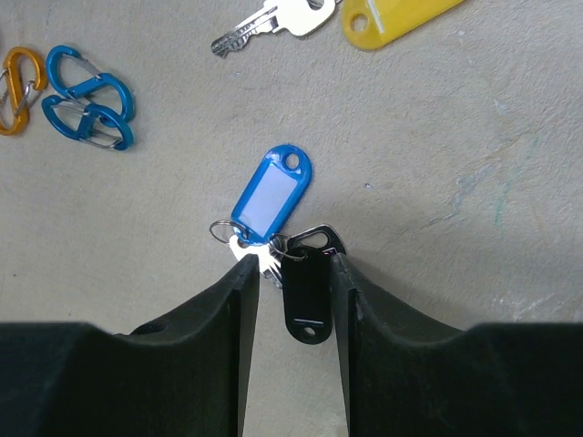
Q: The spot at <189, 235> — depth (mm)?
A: 176
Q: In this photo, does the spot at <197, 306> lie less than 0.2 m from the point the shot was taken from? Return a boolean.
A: True
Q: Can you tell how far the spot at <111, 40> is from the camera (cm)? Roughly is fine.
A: 16
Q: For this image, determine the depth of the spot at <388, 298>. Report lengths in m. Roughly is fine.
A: 0.10
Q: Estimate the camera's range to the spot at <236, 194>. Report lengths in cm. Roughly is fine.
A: 16
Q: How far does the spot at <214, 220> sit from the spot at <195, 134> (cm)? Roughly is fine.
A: 4
